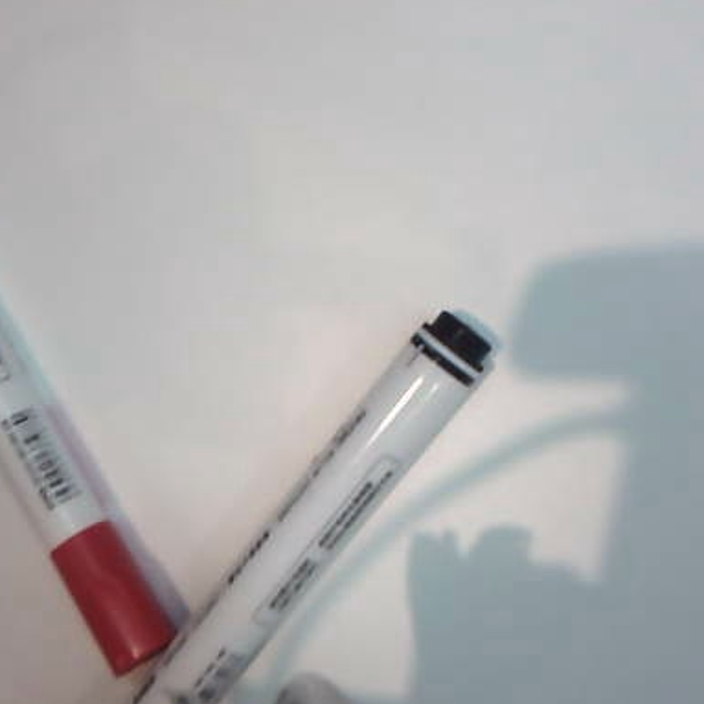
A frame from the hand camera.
The Euclidean distance from the gripper fingertips to the red-capped marker is 120 millimeters.
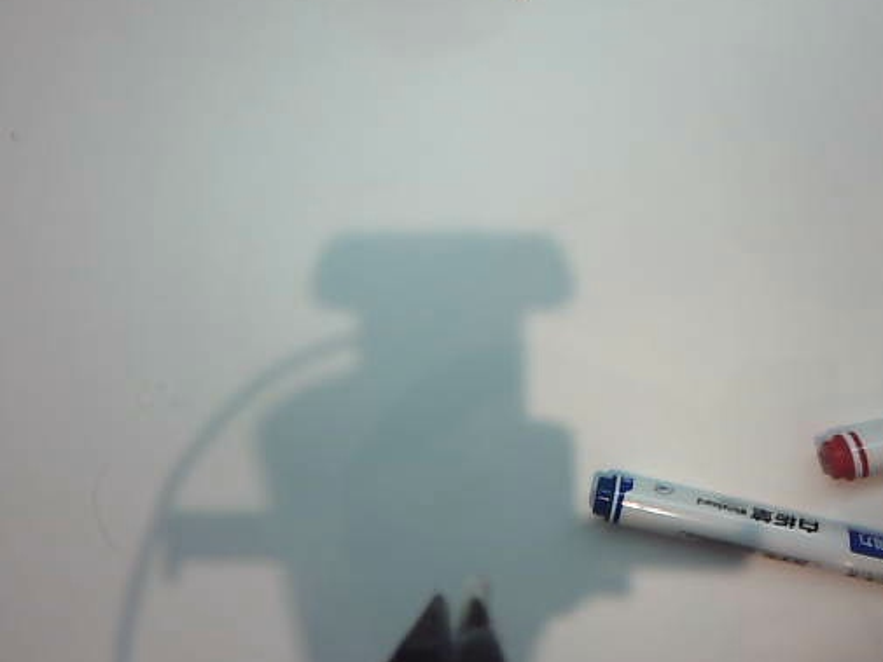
The Euclidean distance from the gripper fingertips to the blue-capped marker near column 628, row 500 is 165 millimeters.
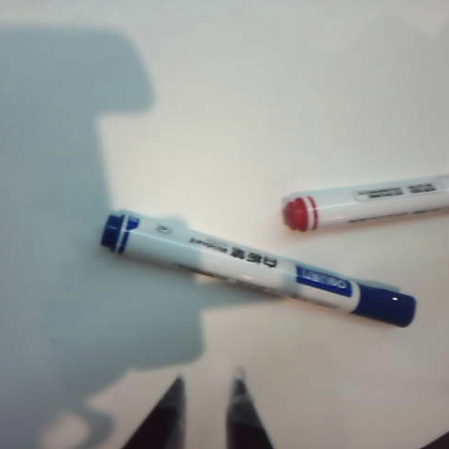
The Euclidean distance from the gripper fingertips to the blue-capped marker near column 135, row 236 is 81 millimeters.
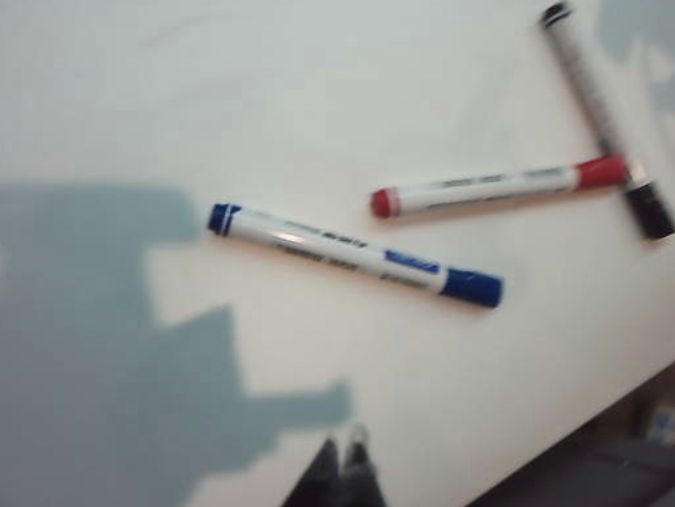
The Euclidean distance from the gripper fingertips to the blue-capped marker near column 314, row 244 is 180 millimeters.
